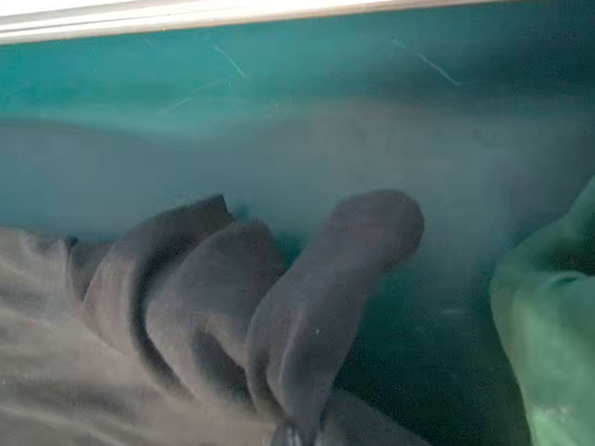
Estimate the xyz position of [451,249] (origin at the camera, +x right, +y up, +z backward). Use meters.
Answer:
(0.084, -0.013, -0.222)

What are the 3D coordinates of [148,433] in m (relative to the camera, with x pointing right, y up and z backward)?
(-0.092, -0.121, -0.248)

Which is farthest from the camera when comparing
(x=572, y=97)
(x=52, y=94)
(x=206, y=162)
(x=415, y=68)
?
(x=52, y=94)

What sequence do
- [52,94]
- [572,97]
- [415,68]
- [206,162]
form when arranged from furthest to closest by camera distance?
1. [52,94]
2. [206,162]
3. [415,68]
4. [572,97]

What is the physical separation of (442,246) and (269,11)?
150mm

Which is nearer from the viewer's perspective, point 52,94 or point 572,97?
point 572,97

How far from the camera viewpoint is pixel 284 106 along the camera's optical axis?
0.863 feet

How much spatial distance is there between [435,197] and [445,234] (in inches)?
0.80

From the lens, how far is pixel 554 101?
215mm

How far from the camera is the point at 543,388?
0.126 m

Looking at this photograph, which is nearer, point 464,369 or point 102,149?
point 464,369

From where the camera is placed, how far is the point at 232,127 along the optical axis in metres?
0.273

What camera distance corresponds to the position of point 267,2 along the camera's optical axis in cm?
20.2

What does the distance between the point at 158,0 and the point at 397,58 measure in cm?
14.1

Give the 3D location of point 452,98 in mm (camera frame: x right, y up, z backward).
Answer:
(89, 67, -231)

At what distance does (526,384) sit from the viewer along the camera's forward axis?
0.134 m

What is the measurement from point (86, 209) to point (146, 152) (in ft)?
0.207

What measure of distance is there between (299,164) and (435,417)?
0.154m

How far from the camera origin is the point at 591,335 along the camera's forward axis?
11.3cm

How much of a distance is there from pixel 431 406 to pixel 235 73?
0.229 metres

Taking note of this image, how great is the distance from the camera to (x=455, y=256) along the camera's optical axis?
0.726 ft

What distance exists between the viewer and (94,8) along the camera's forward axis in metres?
0.227

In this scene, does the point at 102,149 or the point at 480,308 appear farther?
the point at 102,149
